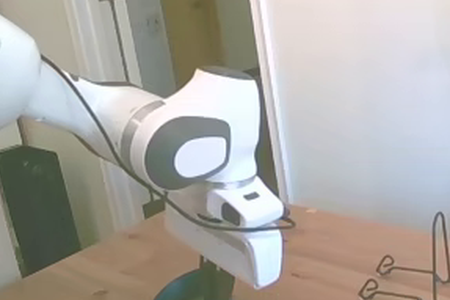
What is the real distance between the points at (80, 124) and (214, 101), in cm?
15.6
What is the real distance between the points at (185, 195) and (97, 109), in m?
0.176
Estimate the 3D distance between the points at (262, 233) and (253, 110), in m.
0.147
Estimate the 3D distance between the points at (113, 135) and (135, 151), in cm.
4.7
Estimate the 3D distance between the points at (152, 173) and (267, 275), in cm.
19.4
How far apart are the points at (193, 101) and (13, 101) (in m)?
0.212
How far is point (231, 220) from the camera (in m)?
0.734
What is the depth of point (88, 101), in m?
0.703
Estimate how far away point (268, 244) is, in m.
0.737
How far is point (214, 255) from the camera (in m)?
0.796
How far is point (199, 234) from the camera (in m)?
0.811
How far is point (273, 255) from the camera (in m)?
0.743
